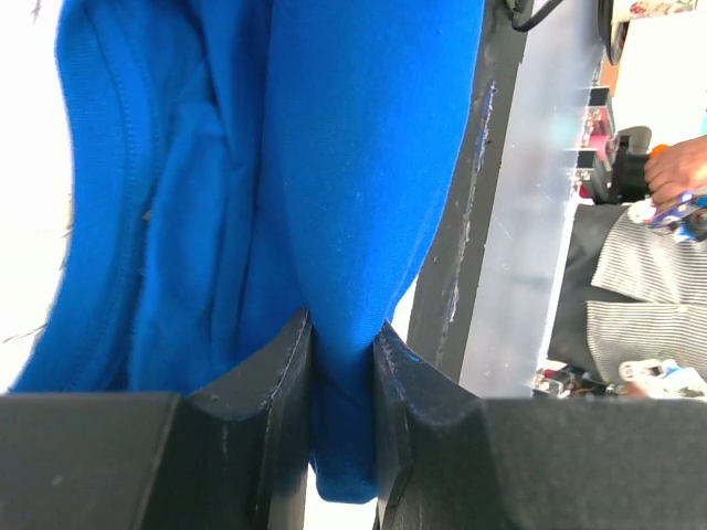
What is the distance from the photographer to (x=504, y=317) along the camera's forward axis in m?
0.517

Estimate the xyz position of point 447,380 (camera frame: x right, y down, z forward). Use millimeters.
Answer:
(21, 22, 87)

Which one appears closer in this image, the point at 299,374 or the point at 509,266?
the point at 299,374

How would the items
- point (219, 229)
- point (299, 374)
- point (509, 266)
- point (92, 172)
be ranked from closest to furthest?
point (299, 374)
point (92, 172)
point (219, 229)
point (509, 266)

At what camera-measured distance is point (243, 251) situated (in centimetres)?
14.9

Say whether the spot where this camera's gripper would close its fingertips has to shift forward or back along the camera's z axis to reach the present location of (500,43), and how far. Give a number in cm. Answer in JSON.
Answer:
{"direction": "forward", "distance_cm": 22.0}

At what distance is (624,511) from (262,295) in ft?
0.413

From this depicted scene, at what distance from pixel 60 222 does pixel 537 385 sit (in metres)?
0.801

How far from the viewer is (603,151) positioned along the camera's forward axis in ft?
2.646

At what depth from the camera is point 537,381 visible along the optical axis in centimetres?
76.0

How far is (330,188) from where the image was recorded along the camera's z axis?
0.115 m

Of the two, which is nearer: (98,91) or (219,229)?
(98,91)

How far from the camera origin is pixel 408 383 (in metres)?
0.085

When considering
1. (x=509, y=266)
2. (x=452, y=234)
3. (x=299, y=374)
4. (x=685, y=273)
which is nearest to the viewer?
(x=299, y=374)

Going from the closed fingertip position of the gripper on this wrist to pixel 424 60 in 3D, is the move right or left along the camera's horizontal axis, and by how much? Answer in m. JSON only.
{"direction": "right", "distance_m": 0.022}

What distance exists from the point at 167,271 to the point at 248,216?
0.105 feet

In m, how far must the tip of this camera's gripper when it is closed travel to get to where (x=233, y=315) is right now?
0.037

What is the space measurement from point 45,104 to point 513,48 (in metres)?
0.395

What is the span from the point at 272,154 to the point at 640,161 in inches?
41.63

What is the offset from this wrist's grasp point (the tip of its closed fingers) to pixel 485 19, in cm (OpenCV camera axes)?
(11.3, -21.5, 18.9)

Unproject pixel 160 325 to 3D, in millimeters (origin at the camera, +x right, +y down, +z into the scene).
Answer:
(-61, 18, 142)

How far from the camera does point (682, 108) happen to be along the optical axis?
69.45 inches

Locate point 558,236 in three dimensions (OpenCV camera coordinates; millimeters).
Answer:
(346, -52, 698)

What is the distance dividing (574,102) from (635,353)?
57.4 cm

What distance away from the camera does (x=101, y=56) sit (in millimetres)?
121

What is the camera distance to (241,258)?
15.0 cm

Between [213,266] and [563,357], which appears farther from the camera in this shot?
[563,357]
